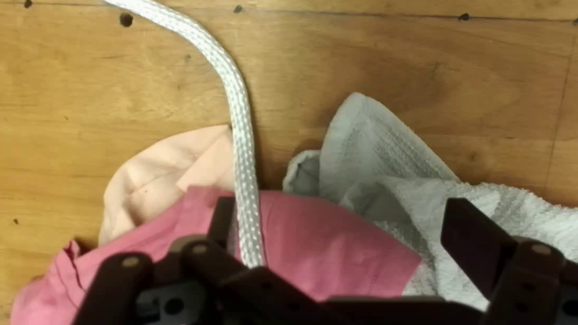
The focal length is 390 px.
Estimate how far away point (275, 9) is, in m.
0.254
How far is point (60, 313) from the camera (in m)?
0.263
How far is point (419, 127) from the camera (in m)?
0.262
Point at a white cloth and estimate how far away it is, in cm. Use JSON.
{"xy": [412, 188], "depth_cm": 20.6}
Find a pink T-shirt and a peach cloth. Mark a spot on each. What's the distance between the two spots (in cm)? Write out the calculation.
Pink T-shirt: pixel (335, 256), depth ~ 20.5 cm
Peach cloth: pixel (187, 161), depth ~ 27.2 cm
Difference across the image ~ 10.5 cm
Depth difference = 27.2 - 20.5 = 6.7 cm
Straight-line distance = sqrt(difference across the image**2 + depth difference**2) = sqrt(10.5**2 + 6.7**2) = 12.5 cm
